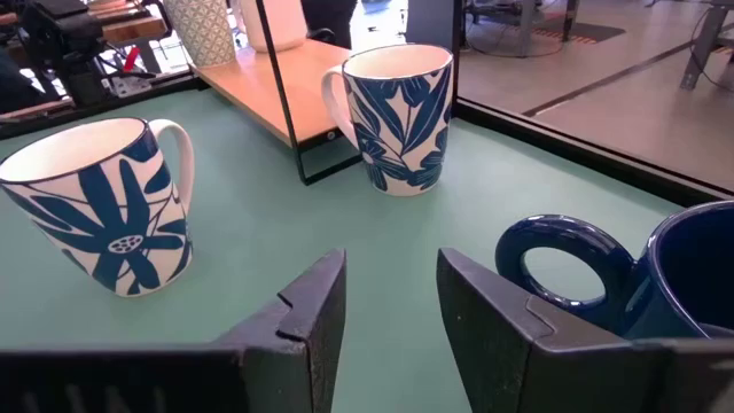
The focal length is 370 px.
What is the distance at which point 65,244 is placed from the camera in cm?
22.7

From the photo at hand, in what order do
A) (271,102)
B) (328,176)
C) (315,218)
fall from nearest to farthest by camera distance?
1. (315,218)
2. (328,176)
3. (271,102)

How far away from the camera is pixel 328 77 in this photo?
320 millimetres

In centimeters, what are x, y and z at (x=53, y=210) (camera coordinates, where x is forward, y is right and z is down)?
(20.6, -17.5, 0.1)

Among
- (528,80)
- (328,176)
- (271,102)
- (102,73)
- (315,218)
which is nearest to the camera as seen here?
(315,218)

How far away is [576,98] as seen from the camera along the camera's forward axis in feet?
8.210

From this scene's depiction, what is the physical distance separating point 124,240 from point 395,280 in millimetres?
177

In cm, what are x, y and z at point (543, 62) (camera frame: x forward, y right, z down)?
(302.1, 144.5, -118.7)

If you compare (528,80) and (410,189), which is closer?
(410,189)

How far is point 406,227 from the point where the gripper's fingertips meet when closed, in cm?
19.1

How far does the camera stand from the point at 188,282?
10.81 inches

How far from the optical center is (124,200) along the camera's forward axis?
0.223 meters

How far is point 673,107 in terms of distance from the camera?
2251 millimetres

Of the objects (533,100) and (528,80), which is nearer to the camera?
(533,100)

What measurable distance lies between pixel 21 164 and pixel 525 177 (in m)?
0.373

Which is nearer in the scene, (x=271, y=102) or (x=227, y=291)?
(x=227, y=291)

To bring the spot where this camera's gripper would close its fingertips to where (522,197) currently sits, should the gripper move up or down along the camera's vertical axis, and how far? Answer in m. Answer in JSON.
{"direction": "up", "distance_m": 0.027}

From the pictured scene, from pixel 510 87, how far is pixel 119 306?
2.838 m

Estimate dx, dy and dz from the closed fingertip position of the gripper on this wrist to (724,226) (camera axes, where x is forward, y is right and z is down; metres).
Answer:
(0.041, 0.135, -0.011)

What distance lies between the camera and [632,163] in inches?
12.20

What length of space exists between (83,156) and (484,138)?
1.170ft

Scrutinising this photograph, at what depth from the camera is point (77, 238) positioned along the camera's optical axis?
0.726 feet

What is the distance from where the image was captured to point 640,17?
144.52 inches

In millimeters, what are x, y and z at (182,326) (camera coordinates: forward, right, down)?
(243, -120, 78)

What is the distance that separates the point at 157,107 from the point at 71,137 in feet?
1.331

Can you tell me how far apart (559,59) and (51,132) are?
3430mm

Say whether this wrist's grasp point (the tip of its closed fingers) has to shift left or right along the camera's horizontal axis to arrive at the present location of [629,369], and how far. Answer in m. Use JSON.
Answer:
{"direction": "right", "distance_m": 0.019}
